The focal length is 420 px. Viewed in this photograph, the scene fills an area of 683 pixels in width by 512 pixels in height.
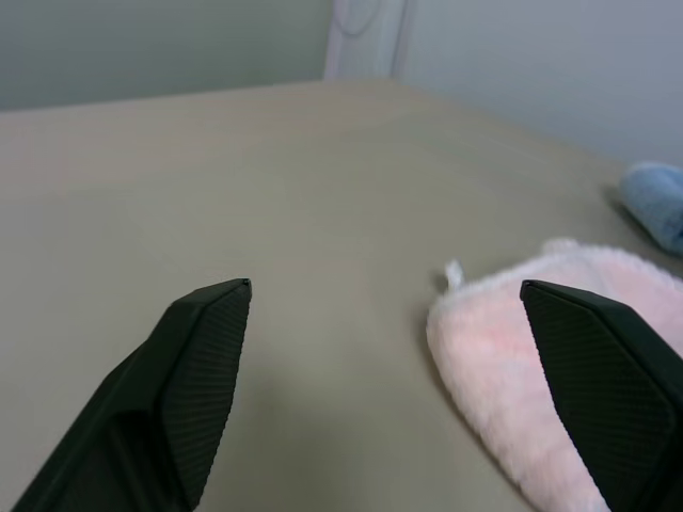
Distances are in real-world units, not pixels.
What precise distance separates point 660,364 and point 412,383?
6.11 inches

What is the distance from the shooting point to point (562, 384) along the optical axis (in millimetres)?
85

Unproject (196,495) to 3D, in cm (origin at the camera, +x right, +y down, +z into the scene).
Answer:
(-2.4, 4.0, 7.0)

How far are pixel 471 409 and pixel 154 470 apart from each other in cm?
16.5

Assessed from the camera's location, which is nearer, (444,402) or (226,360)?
(226,360)

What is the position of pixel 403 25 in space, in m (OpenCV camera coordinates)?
(0.135, -0.511, 0.913)

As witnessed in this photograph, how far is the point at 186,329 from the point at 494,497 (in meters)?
0.16

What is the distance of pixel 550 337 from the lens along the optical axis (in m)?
0.09

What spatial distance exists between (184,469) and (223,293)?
34mm

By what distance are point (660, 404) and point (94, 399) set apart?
8.2cm

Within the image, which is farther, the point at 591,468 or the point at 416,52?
the point at 416,52

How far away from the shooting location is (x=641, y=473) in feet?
0.20

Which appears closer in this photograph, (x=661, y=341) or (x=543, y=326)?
(x=661, y=341)

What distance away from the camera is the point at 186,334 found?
0.07 m

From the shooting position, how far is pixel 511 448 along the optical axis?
18.4 centimetres

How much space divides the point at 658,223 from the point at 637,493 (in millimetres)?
403

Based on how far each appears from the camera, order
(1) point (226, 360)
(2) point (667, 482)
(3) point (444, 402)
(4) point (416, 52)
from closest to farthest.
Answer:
(2) point (667, 482)
(1) point (226, 360)
(3) point (444, 402)
(4) point (416, 52)

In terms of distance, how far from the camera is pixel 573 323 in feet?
0.27

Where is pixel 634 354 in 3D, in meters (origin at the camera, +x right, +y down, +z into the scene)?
(0.046, 0.015, 0.065)

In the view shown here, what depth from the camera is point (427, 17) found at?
2.901 feet

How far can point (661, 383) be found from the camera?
0.06 metres

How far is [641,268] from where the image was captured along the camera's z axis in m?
0.26

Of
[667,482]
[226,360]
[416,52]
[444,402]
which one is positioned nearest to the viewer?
[667,482]
